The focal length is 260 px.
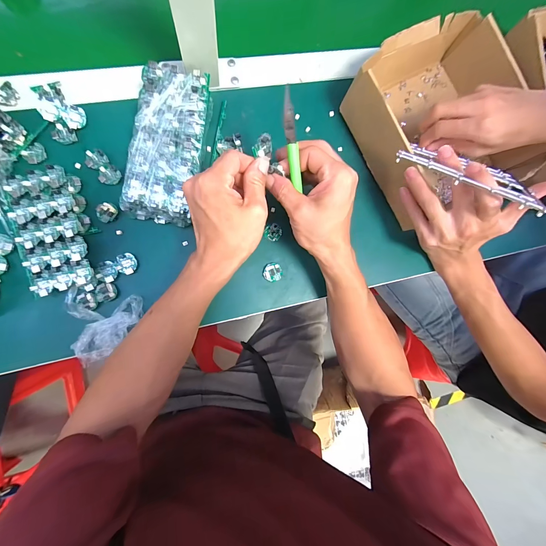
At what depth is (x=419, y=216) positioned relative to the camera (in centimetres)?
32.0

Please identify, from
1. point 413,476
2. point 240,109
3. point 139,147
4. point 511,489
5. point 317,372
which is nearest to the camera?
point 413,476

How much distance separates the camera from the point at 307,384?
515 millimetres

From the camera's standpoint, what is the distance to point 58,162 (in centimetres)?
31.5

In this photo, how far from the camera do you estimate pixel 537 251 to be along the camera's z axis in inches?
22.66

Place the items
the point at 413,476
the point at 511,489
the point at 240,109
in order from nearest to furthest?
the point at 413,476 → the point at 240,109 → the point at 511,489

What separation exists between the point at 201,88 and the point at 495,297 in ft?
1.504

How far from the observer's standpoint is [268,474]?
27.8 centimetres

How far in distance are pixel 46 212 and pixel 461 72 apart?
1.867 ft

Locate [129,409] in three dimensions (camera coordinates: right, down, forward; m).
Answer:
(-0.145, 0.138, 0.264)

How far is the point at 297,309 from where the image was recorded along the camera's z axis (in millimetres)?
578

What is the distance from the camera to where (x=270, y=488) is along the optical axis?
25.1 centimetres

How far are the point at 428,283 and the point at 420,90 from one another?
344mm

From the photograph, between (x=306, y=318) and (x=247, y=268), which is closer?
(x=247, y=268)

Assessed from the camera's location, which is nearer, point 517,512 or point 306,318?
point 306,318

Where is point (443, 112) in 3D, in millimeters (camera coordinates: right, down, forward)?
(206, -193, 315)

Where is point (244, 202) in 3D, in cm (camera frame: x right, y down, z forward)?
(-2.8, -7.0, 25.9)

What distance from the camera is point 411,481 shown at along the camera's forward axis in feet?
0.799

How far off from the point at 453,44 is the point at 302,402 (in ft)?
2.057

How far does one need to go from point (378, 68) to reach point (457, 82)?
0.455 ft

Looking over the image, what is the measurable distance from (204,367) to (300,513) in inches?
19.81

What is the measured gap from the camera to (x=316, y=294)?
36.1 centimetres

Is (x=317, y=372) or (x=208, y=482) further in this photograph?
(x=317, y=372)
